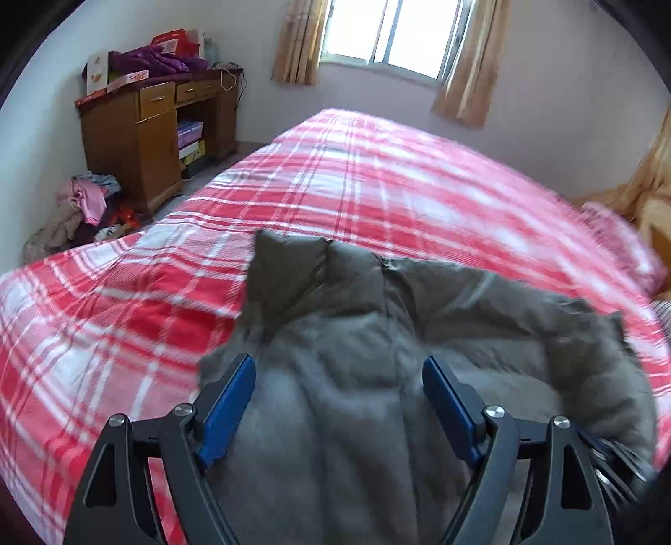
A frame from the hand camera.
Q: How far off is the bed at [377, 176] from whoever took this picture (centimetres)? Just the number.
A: 40
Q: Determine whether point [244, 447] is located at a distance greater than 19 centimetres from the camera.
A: no
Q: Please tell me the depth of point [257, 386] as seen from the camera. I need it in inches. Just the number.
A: 4
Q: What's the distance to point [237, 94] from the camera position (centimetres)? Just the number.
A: 146
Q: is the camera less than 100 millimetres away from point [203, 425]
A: yes
